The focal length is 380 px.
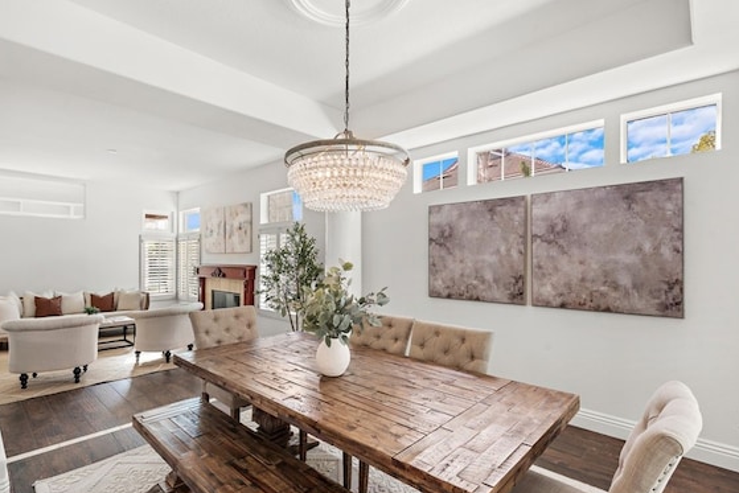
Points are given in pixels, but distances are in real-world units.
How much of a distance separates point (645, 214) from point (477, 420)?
2.28 m

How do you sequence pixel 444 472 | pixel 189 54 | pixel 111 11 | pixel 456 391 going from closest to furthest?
pixel 444 472 → pixel 456 391 → pixel 111 11 → pixel 189 54

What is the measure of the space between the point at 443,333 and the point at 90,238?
7.45m

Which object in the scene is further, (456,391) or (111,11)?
(111,11)

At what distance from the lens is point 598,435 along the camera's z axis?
3104 mm

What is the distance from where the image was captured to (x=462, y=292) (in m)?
3.85

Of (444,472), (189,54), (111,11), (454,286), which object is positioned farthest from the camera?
(454,286)

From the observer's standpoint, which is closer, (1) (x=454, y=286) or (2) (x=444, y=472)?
(2) (x=444, y=472)

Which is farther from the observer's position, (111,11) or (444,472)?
(111,11)

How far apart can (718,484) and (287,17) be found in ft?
13.1

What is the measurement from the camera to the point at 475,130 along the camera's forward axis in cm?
369

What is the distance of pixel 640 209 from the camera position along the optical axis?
296 centimetres

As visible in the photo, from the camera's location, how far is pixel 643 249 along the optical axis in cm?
294

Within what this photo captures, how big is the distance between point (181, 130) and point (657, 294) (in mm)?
4909

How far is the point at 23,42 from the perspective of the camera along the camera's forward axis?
205 centimetres

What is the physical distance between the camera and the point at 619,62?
250 cm

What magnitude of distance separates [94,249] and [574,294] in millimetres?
8073

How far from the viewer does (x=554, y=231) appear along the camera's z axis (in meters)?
3.34

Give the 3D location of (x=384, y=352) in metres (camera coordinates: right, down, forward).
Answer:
(0.10, 0.78, 2.76)

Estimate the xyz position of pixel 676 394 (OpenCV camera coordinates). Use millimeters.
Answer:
(1107, 539, 1421)

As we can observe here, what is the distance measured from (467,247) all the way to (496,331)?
85cm

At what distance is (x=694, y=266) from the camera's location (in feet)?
9.18

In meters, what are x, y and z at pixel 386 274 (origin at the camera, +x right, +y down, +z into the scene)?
(0.19, 0.33, 4.49)
